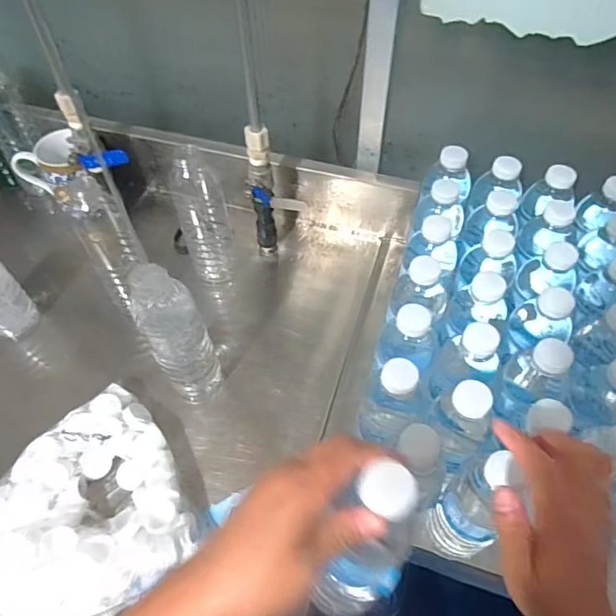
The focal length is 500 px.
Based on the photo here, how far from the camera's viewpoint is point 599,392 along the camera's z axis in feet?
1.54

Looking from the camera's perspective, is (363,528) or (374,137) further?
(374,137)

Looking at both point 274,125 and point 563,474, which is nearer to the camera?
point 563,474

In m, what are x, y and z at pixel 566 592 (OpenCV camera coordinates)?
(0.161, 0.177, 0.310)

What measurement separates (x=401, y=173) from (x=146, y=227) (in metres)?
0.41

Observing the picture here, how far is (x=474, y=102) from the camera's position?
2.275 ft

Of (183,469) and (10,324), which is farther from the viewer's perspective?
(10,324)

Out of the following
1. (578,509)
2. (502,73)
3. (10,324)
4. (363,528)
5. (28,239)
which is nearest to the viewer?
(363,528)

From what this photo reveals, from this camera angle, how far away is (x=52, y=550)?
46.7 cm

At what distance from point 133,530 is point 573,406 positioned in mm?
431

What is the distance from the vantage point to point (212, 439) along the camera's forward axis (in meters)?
0.57

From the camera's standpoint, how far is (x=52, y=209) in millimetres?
800

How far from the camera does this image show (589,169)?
647 millimetres

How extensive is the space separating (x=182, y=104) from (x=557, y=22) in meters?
0.52

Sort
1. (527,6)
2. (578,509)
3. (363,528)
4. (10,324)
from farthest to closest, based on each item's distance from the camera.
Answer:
(10,324)
(527,6)
(578,509)
(363,528)

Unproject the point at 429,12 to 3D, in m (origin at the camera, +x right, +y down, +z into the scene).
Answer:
(0.129, -0.313, 0.526)

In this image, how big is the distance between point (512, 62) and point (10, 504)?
2.726 ft

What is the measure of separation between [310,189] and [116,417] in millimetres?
394

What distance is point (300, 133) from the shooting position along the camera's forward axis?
0.74 meters

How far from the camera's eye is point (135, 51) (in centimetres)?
77.8

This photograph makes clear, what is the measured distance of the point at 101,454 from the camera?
54.3 cm

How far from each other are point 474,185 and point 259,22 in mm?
346

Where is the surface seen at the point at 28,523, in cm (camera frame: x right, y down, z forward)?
(-27.3, 21.0, 48.9)
